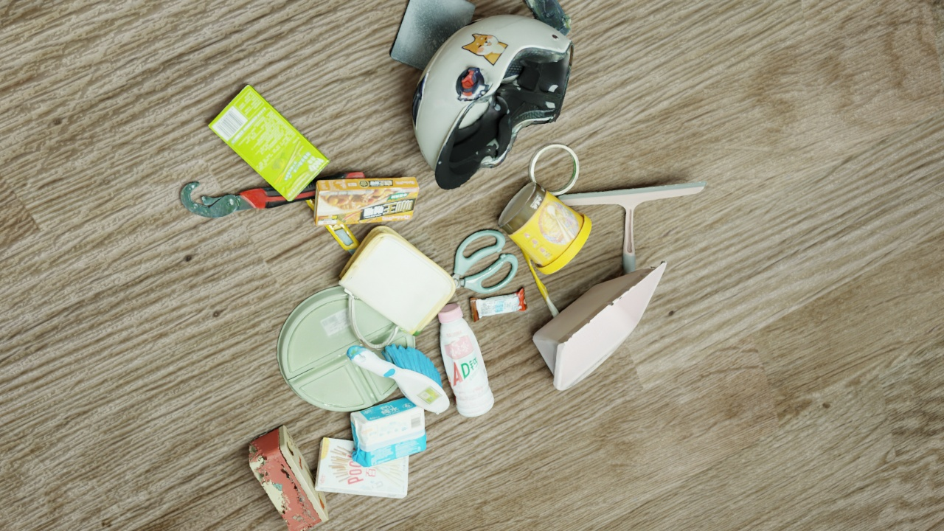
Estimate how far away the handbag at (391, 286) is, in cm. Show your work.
Edges: (355, 251), (440, 310)
Physical size ~ 16.6 cm
Apparent size = sqrt((440 - 355)**2 + (310 - 251)**2) = 103 px
Focal length ~ 680 px
Distance = focal length * physical size / apparent size = 680 * 16.6 / 103 = 109.6 cm
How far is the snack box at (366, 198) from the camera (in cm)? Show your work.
Edges: (315, 201), (417, 197)
Physical size ~ 15.6 cm
Apparent size = sqrt((417 - 315)**2 + (201 - 197)**2) = 102 px
Distance = focal length * physical size / apparent size = 680 * 15.6 / 102 = 104.0 cm
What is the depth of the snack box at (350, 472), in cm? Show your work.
Edges: (318, 463), (408, 473)
Physical size ~ 15.8 cm
Apparent size = sqrt((408 - 318)**2 + (473 - 463)**2) = 91 px
Distance = focal length * physical size / apparent size = 680 * 15.8 / 91 = 118.1 cm
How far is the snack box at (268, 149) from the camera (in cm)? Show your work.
Edges: (227, 104), (310, 182)
Physical size ~ 16.6 cm
Apparent size = sqrt((310 - 227)**2 + (182 - 104)**2) = 114 px
Distance = focal length * physical size / apparent size = 680 * 16.6 / 114 = 99.0 cm
